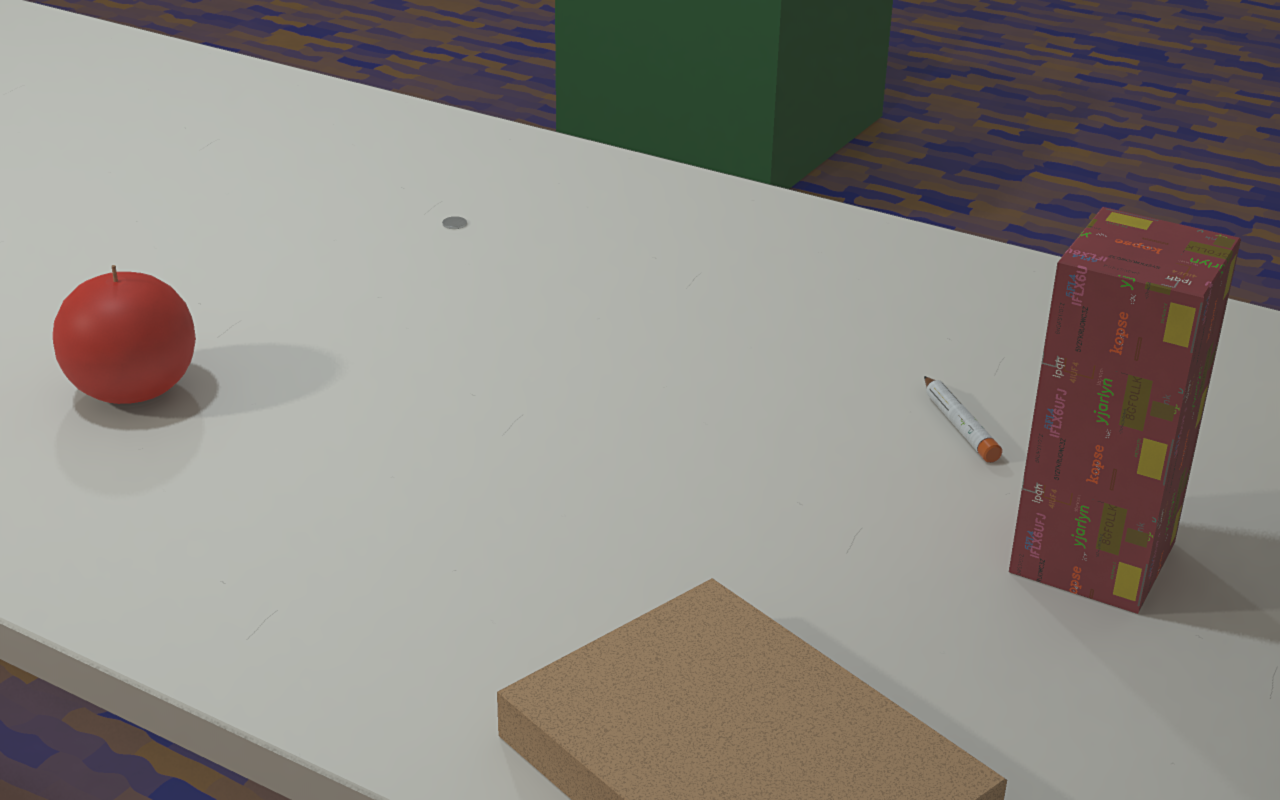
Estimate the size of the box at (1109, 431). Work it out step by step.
Physical span ≈ 19.9 cm
Opposite edges: (1074, 593), (1156, 219)
Span in the image = √((1156 − 1074)² + (593 − 219)²) = 383 px
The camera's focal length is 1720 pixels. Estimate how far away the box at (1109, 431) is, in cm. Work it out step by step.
Depth = focal length × physical span / span in the image = 1720 × 19.9 / 383 = 89.4 cm
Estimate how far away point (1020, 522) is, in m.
0.902
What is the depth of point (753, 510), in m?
0.968
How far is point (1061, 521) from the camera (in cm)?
88.9
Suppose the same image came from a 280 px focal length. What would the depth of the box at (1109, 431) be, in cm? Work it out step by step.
Depth = focal length × physical span / span in the image = 280 × 19.9 / 383 = 14.5 cm
